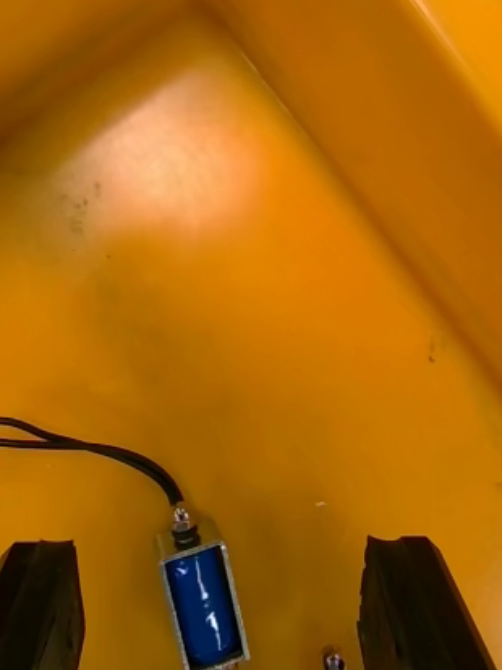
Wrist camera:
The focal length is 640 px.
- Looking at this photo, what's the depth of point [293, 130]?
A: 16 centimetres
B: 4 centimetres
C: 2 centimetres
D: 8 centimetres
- A
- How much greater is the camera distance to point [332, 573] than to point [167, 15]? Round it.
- 2 centimetres
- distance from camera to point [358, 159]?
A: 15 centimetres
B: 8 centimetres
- A
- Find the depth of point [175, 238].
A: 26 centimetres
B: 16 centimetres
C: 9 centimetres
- B
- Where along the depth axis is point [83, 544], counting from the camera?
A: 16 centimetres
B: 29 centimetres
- A
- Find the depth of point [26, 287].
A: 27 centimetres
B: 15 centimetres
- B
